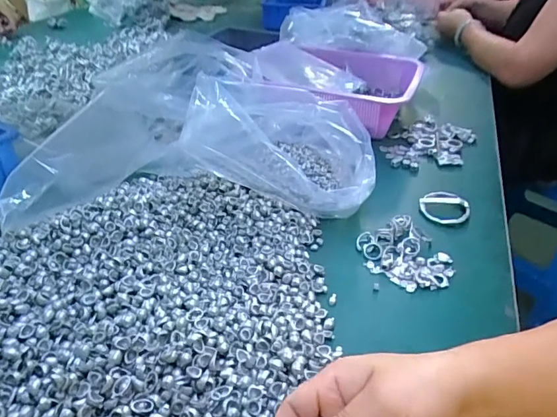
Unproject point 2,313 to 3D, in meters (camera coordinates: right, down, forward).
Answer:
(-0.220, 0.084, 0.351)

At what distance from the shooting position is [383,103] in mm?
617

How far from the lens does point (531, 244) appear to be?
4.160ft

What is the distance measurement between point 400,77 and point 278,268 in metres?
0.456

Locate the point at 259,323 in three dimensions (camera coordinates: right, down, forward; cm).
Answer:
(-1.7, 10.2, 39.0)

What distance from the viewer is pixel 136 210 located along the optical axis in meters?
0.470

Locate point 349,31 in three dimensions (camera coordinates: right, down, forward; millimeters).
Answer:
(116, -289, 718)

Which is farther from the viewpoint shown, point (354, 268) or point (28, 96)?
point (28, 96)

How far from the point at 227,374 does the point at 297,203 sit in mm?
228

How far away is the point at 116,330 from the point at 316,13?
23.58 inches

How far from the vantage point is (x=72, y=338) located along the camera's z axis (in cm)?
36.3

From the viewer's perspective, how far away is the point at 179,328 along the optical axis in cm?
37.3

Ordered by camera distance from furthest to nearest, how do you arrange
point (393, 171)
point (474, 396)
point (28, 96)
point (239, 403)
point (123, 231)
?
point (28, 96) > point (393, 171) > point (123, 231) > point (239, 403) > point (474, 396)

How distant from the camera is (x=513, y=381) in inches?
10.86

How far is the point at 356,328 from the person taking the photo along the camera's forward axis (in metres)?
0.421

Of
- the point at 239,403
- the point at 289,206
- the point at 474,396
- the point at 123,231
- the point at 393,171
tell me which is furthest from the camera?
the point at 393,171

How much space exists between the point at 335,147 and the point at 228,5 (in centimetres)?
78.7

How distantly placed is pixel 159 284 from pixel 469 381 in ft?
0.881

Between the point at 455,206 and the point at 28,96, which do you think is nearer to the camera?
the point at 455,206

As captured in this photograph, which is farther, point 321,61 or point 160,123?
point 321,61

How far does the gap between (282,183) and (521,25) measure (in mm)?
616

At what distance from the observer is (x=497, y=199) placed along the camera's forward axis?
549 millimetres

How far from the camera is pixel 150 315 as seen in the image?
1.258ft
